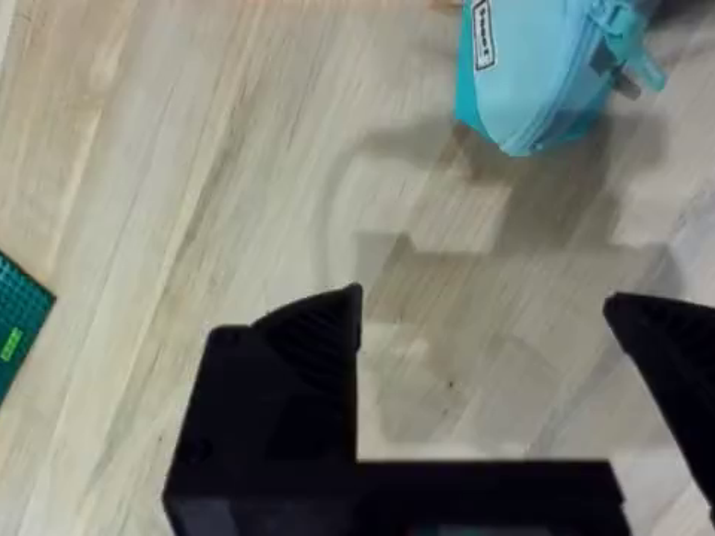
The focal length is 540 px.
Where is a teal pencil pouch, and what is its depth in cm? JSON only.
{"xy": [547, 49], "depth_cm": 23.6}
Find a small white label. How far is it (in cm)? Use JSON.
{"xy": [483, 39], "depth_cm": 27.4}
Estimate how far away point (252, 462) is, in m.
0.12
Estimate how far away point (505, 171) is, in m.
0.33
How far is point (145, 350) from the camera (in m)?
0.41
